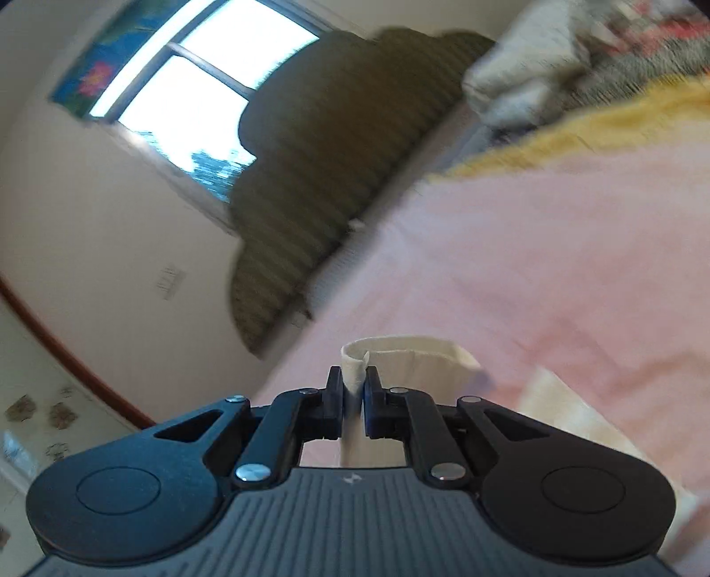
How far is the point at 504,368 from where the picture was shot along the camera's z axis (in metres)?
0.251

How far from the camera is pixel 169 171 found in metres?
1.417

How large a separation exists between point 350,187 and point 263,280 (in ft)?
1.982

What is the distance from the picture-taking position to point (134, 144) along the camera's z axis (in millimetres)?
1342

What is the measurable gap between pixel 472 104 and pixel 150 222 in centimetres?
152.9

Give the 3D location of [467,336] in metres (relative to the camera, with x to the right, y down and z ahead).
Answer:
(0.111, 0.035, 0.317)

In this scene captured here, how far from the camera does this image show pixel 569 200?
29.5 cm

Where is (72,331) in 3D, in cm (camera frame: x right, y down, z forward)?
(-166.5, 18.0, 142.6)

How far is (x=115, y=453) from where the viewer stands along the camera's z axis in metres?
0.052

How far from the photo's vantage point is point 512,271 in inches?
12.42

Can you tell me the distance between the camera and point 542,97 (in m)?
0.507

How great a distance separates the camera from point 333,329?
66.1 cm

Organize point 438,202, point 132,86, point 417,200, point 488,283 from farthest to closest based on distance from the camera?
1. point 132,86
2. point 417,200
3. point 438,202
4. point 488,283

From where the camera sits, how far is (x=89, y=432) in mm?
1231

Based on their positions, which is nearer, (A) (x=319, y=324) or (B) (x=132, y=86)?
(A) (x=319, y=324)

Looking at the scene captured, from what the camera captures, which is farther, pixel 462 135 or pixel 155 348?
pixel 155 348

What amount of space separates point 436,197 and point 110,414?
1.982m

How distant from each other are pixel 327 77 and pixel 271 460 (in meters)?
1.755

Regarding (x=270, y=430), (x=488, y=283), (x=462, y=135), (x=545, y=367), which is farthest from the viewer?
(x=462, y=135)

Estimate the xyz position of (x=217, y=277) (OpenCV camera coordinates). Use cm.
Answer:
(-67.7, -11.8, 153.8)

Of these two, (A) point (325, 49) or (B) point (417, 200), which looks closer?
(B) point (417, 200)

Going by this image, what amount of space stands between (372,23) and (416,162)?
89.9 centimetres

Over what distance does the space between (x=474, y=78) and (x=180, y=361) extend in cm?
177.4
